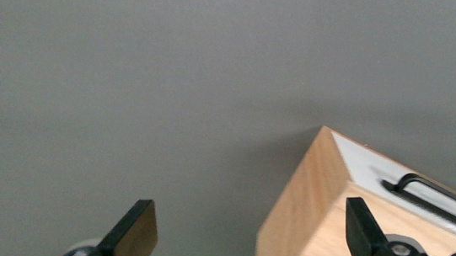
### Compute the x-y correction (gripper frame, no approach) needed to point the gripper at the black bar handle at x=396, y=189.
right 17.5cm, down 8.5cm

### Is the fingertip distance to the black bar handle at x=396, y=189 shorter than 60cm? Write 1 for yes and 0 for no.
1

